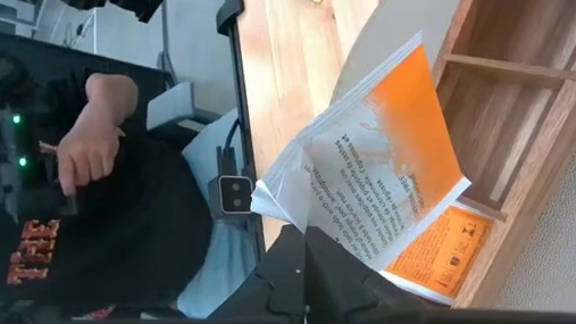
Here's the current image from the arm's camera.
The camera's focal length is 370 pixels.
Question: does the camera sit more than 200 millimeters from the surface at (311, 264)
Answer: no

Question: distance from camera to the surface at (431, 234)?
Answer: 229 millimeters

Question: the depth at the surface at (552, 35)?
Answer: 231 millimeters

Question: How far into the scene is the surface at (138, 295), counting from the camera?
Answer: 692 millimeters

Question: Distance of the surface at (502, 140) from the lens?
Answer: 245 millimeters

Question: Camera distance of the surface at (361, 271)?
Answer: 76 millimeters

